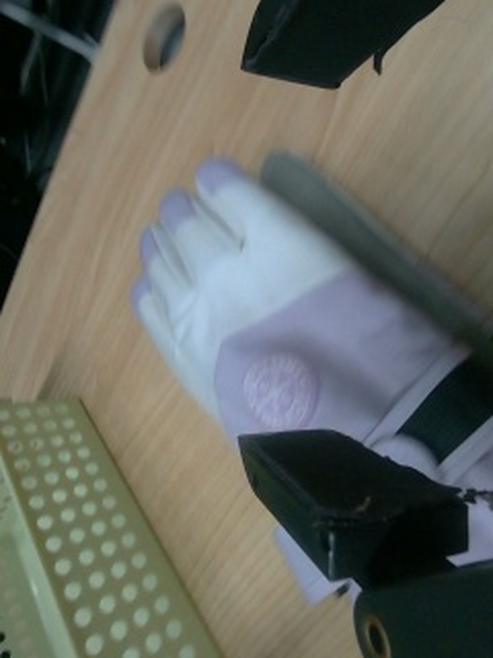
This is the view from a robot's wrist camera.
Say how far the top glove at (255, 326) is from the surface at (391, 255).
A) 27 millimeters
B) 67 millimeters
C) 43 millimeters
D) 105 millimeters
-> B) 67 millimeters
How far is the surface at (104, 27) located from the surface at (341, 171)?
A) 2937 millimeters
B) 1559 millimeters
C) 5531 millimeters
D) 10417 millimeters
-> B) 1559 millimeters
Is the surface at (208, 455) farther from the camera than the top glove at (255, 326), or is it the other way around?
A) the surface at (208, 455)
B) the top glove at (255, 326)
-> A) the surface at (208, 455)
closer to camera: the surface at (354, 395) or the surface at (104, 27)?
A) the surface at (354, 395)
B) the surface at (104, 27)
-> A) the surface at (354, 395)
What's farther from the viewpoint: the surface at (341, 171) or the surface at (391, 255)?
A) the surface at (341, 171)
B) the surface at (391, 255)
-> A) the surface at (341, 171)
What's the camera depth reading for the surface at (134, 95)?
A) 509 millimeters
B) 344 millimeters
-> B) 344 millimeters
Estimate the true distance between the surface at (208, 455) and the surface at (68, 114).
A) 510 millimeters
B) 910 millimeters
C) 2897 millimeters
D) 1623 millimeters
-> D) 1623 millimeters
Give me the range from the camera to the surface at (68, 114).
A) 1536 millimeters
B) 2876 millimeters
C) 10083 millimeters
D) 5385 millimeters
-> A) 1536 millimeters
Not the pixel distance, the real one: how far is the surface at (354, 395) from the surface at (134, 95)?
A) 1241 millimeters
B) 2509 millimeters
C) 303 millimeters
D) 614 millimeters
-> C) 303 millimeters
